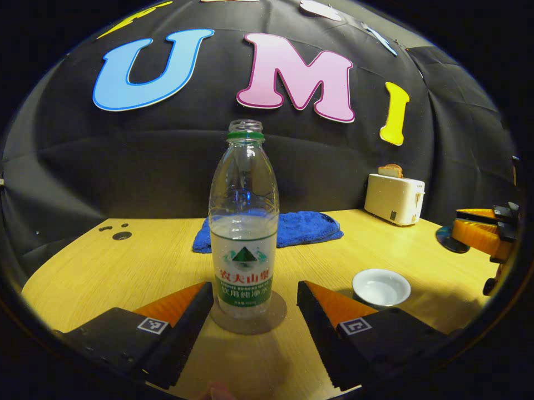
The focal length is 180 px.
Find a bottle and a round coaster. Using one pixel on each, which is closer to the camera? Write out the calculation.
Bottle: pixel (242, 192), depth ≈ 12.9 cm
Round coaster: pixel (255, 325), depth ≈ 15.4 cm
Depths: 12.9 < 15.4
Answer: bottle
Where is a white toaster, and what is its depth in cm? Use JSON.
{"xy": [396, 193], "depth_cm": 44.6}
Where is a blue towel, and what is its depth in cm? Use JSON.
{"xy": [307, 226], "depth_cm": 40.6}
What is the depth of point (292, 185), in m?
0.496
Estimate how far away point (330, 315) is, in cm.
8.4
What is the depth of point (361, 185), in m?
0.569
